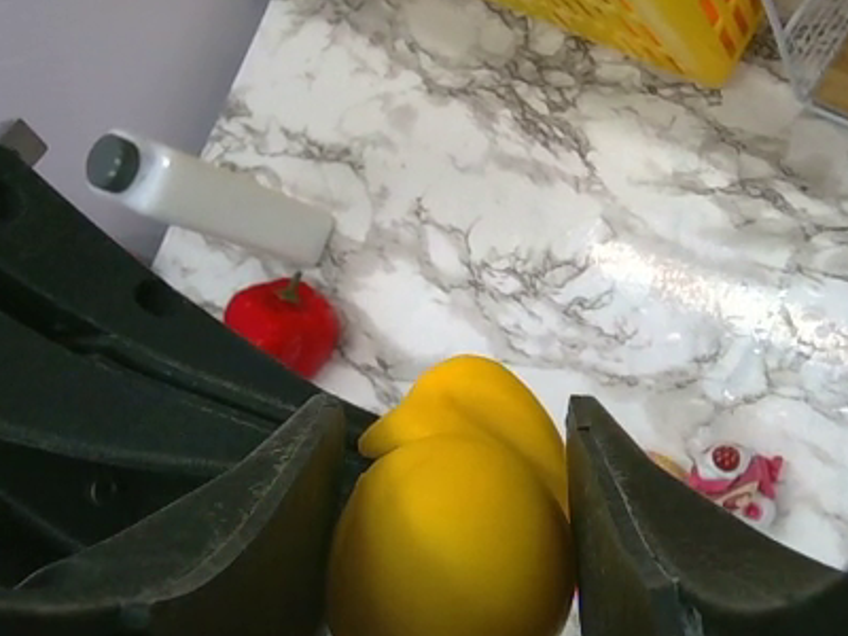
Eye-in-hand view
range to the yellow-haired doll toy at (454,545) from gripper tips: 36 millimetres.
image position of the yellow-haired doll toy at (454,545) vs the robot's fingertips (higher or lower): Lower.
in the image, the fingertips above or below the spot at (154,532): Above.
